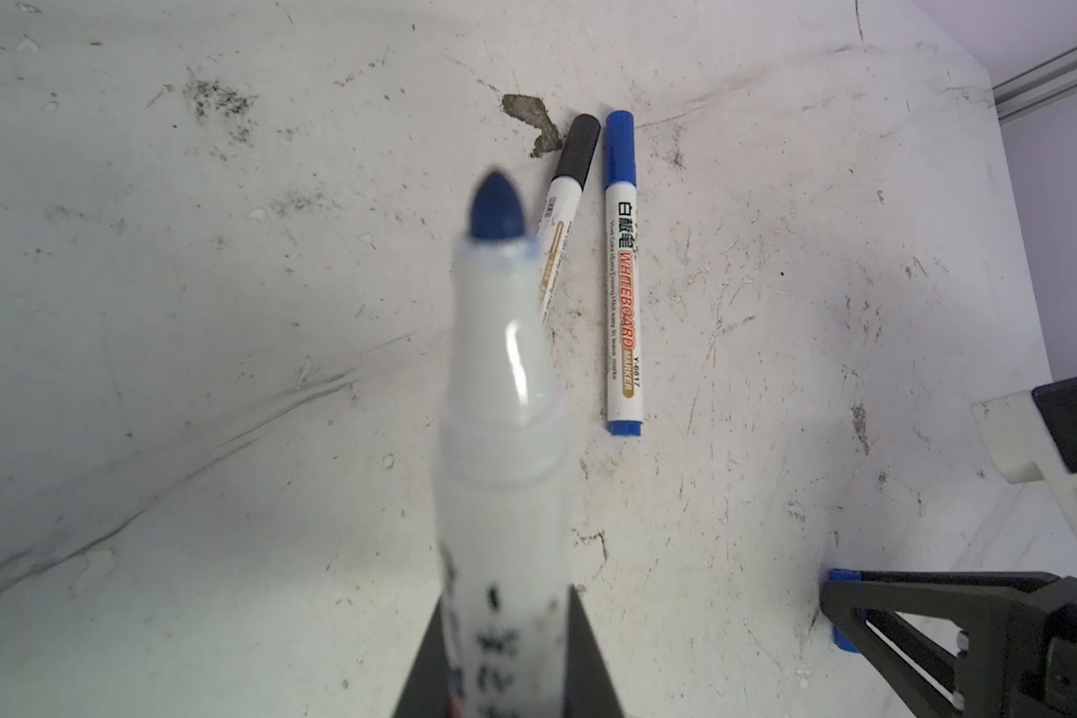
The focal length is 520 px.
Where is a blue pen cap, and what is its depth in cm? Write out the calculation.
Pixel: (620, 121)
Endpoints: (618, 110), (620, 182)
Span in pixels = √((620 - 618)² + (182 - 110)²) = 72 px
Physical span ≈ 3.3 cm
Depth = focal length · physical span / span in pixels = 520 · 3.3 / 72 = 23.8 cm
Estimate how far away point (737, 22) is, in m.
0.327
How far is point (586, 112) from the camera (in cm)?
24.5
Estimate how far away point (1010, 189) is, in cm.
53.2
